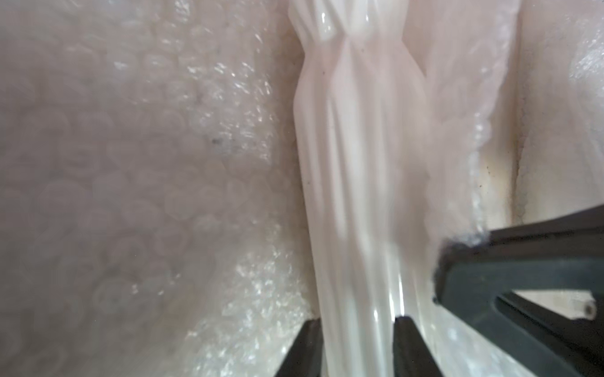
Prompt: Say the depth of the spot at pixel (2,127). Answer in millimeters.
Response: 99 mm.

Prompt: Depth to the spot at pixel (243,332), please. Answer in millimeters.
Response: 135 mm.

Prompt: i need the depth for the spot at pixel (185,181)
Answer in millimeters.
Response: 123 mm.

Prompt: The spot at pixel (552,149) vs the spot at pixel (50,303): how much deeper into the scene is the first, in millimeters?
Response: 152 mm.

Prompt: Estimate depth: the spot at pixel (171,294). Answer in millimeters.
Response: 121 mm.

Prompt: Depth of the spot at pixel (103,175) from the viewer, in millimeters?
Response: 110 mm.

Prompt: Compute the norm of the vector from the spot at pixel (171,294) to the spot at pixel (185,181). Answer in millimeters.
Response: 38 mm.

